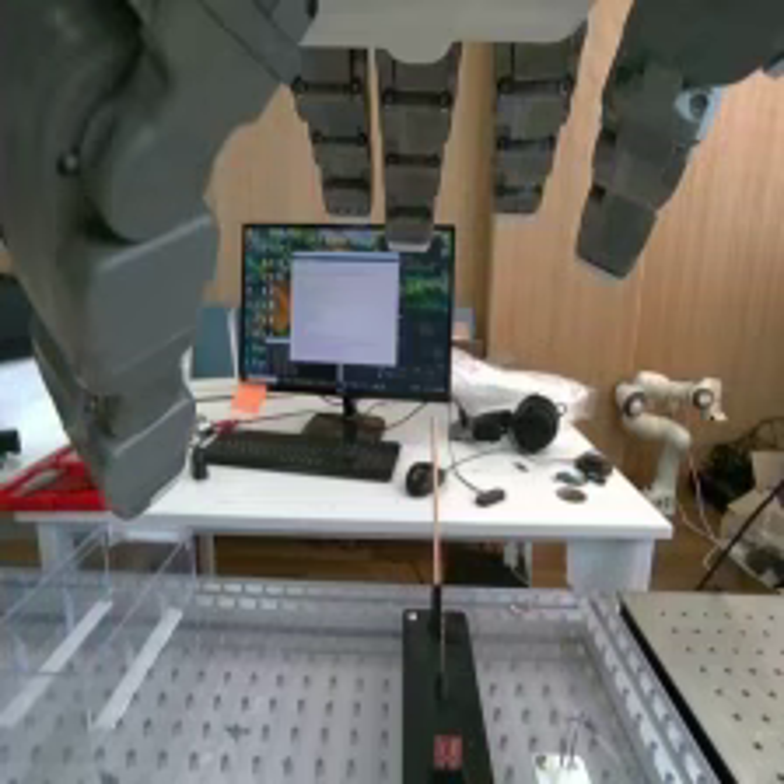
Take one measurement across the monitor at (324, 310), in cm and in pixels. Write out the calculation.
Physical size ≈ 52.8 cm
Endpoints: (244, 308), (450, 315)
Size in the image = √((450 − 244)² + (315 − 308)²) = 206 px
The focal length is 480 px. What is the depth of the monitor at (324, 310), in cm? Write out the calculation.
Depth = focal length × physical size / size in the image = 480 × 52.8 / 206 = 123.0 cm
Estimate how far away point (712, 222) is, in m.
2.749
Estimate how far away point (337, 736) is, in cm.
39.3
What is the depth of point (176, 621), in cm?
50.8
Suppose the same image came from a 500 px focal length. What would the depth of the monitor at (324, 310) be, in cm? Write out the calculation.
Depth = focal length × physical size / size in the image = 500 × 52.8 / 206 = 128.2 cm
